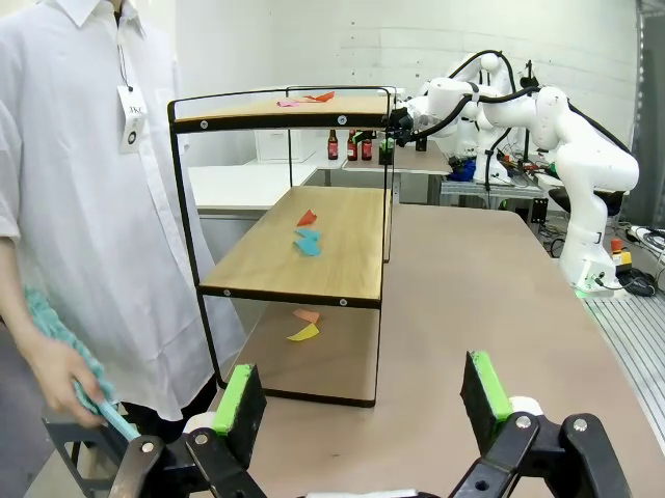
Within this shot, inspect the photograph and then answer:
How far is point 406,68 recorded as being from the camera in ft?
9.388

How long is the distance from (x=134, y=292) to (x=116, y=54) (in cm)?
37.8

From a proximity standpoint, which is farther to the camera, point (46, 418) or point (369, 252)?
point (46, 418)

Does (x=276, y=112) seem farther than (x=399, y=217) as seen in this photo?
No

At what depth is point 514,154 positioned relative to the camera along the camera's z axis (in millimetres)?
2554

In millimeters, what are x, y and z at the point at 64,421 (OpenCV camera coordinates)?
(-817, 499, 842)

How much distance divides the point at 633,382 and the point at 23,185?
112.2cm

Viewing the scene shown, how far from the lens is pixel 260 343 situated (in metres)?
0.559

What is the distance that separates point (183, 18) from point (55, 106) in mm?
1639

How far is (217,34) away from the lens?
6.329ft

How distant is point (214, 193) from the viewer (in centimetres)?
130.9

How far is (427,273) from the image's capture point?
2.443 ft

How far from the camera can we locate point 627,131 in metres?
2.798

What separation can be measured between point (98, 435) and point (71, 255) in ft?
2.485

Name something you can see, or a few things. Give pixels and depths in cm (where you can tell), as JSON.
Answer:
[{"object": "teal duster", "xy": [43, 311]}, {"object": "shelf", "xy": [301, 258], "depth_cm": 45.1}]

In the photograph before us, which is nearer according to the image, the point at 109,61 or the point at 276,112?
the point at 276,112

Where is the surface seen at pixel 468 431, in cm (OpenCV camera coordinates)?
(15.5, 20.7, 39.5)

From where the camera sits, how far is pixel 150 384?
1.958 feet
